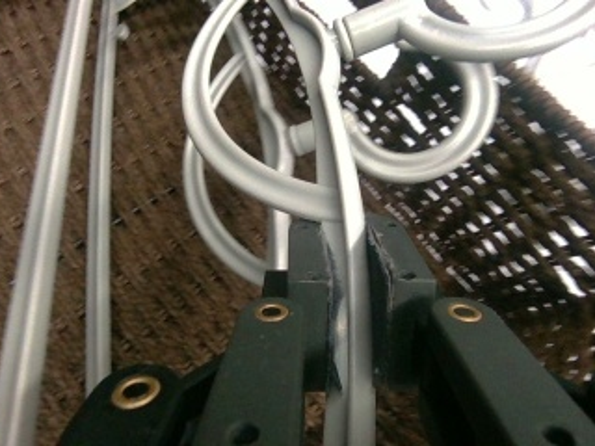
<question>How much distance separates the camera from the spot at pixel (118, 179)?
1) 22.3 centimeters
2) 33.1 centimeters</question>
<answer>1)</answer>
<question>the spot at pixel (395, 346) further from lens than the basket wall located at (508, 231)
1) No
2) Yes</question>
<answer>1)</answer>
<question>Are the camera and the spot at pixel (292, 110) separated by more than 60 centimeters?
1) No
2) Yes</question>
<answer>1)</answer>
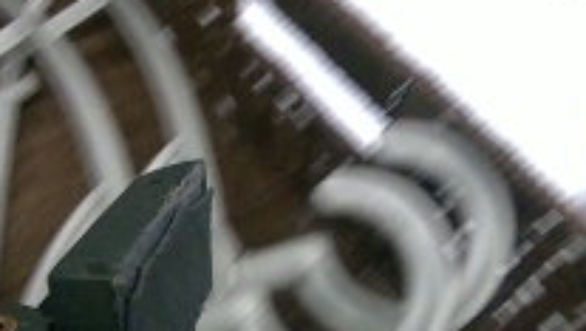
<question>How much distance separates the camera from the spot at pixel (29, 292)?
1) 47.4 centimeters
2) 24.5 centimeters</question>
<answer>2)</answer>
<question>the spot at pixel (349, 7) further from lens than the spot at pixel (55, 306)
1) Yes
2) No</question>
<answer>1)</answer>
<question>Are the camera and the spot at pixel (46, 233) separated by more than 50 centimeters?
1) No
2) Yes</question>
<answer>1)</answer>
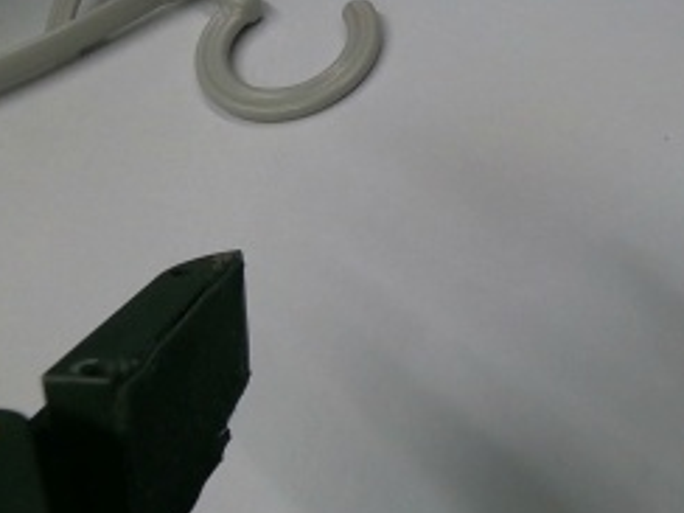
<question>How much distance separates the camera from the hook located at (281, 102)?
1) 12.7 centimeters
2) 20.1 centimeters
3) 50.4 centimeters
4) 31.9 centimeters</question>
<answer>2)</answer>
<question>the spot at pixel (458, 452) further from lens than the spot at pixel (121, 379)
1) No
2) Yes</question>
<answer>2)</answer>
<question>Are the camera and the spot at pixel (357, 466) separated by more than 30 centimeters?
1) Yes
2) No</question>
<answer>2)</answer>
